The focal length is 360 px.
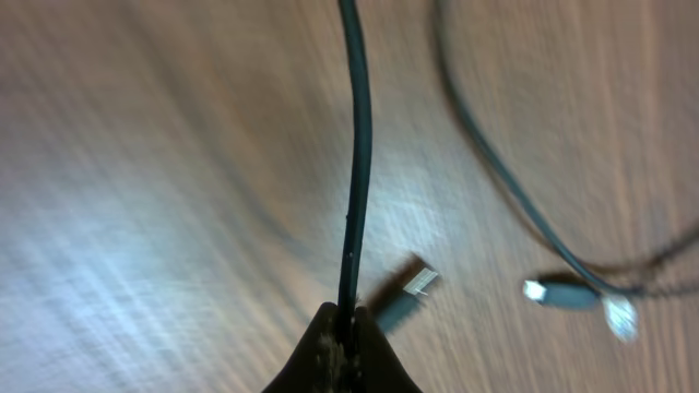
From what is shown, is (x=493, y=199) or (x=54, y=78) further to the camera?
(x=493, y=199)

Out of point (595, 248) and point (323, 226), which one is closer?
point (323, 226)

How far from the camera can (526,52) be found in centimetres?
13.5

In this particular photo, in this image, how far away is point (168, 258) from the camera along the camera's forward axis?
127 millimetres

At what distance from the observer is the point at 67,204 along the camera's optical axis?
11.6 centimetres

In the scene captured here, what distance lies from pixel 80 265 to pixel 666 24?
0.242 m

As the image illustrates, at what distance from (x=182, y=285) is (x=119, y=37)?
0.279ft

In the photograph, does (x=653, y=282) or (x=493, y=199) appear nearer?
(x=493, y=199)

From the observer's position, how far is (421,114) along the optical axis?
0.434 feet

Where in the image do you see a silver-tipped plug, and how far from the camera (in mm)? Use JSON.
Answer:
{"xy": [421, 283], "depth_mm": 150}

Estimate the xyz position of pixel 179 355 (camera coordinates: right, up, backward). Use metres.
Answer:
(-0.067, -0.062, -0.137)

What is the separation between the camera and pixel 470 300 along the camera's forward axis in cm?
15.8

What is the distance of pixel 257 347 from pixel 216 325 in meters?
0.019

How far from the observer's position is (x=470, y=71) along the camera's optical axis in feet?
0.433

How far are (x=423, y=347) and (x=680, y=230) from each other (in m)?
0.140

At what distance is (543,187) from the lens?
0.495ft

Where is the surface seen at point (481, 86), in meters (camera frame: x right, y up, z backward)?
(0.049, 0.042, -0.134)

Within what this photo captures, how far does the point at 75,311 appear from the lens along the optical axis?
4.93 inches
